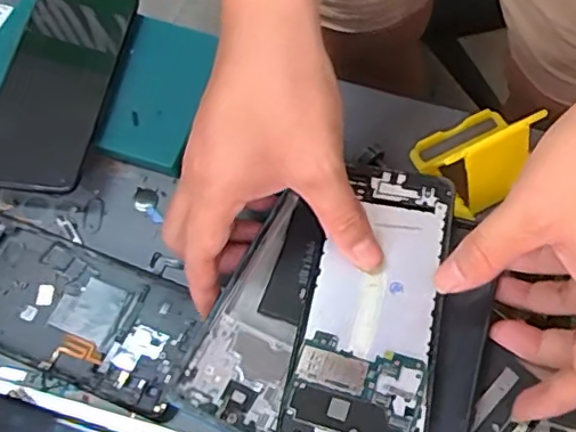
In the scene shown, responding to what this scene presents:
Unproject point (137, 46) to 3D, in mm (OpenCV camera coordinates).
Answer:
(-102, -118, 465)

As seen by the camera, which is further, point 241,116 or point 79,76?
point 79,76

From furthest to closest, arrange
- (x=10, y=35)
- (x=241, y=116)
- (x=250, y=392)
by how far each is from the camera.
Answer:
(x=10, y=35), (x=250, y=392), (x=241, y=116)

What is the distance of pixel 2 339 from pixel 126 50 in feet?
0.669

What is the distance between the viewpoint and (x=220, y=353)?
14.13 inches

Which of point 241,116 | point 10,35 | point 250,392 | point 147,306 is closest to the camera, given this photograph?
point 241,116

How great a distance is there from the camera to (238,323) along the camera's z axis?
0.365 meters

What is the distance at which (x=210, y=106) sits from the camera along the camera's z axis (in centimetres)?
31.6

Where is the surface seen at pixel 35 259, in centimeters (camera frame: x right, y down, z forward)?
(-15.4, 2.7, 42.6)

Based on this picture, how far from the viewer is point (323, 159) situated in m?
0.307

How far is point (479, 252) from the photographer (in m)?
0.285

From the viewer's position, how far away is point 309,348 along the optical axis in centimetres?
33.2

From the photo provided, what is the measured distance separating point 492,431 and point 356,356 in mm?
81

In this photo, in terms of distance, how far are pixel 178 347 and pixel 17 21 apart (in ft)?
0.879

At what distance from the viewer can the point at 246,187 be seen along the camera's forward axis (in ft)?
1.057

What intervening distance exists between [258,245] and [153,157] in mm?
104

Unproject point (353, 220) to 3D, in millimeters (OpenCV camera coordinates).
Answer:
(35, 3, 334)

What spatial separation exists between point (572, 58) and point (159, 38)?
0.376m

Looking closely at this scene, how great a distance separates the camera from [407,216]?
36.5 cm

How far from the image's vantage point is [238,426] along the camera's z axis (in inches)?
13.41

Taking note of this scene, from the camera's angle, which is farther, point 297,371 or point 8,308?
point 8,308

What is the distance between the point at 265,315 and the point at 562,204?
0.584ft

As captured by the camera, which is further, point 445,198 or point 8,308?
point 8,308
